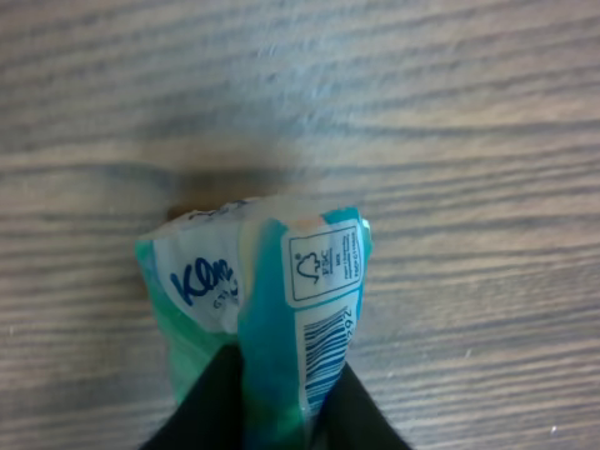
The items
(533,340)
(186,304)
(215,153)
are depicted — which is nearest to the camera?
(186,304)

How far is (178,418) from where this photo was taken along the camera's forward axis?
62 millimetres

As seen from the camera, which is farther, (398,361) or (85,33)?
(398,361)

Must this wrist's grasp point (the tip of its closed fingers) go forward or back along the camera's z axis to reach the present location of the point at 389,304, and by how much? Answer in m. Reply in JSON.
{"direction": "forward", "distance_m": 0.040}

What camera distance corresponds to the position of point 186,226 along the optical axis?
0.099 meters

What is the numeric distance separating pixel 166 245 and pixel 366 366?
0.259 ft

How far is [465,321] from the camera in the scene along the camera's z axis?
0.456 ft

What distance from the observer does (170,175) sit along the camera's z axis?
0.121 meters

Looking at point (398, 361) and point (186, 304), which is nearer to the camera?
point (186, 304)

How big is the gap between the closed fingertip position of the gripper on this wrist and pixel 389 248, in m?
0.057

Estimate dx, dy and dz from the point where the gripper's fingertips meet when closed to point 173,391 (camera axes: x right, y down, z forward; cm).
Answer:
(-3.4, 1.8, 3.0)

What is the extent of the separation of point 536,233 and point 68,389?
16.1cm

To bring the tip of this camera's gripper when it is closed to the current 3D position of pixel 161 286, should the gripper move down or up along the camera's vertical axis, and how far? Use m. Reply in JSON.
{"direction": "up", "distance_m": 0.018}

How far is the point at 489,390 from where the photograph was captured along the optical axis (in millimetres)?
143

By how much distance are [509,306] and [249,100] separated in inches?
4.30

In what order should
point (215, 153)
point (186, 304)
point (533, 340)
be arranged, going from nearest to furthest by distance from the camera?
point (186, 304)
point (215, 153)
point (533, 340)

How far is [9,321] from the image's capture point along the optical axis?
11.9cm

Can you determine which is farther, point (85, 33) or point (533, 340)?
point (533, 340)

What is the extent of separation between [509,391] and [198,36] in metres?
0.155

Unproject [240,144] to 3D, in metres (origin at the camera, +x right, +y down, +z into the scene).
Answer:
(-0.018, -0.024, 0.122)

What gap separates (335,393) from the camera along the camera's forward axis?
7.2cm

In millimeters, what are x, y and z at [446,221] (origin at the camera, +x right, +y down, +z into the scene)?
(47, -1, 134)

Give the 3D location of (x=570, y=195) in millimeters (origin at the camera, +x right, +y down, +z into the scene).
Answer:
(89, -10, 138)

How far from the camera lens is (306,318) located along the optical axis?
72mm

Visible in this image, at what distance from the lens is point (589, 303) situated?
0.472ft

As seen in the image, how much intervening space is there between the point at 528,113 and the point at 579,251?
0.050m
